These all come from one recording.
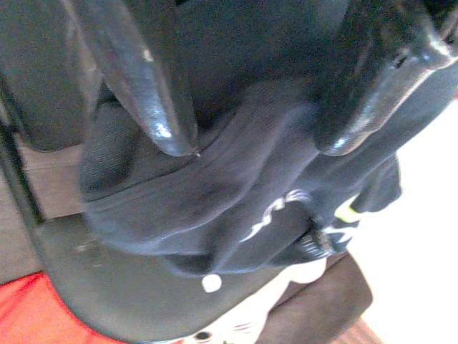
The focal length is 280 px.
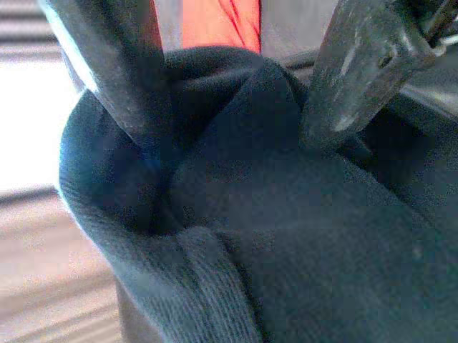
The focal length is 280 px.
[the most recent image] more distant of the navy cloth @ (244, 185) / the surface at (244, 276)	The navy cloth @ (244, 185)
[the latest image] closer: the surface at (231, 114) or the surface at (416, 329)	The surface at (416, 329)
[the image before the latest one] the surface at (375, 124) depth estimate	76 mm
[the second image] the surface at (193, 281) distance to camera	64 mm
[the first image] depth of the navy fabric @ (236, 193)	110 mm
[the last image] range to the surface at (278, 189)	91 mm
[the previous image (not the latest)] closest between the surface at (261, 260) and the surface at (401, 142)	The surface at (401, 142)
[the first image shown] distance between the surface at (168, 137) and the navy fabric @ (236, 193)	41 mm
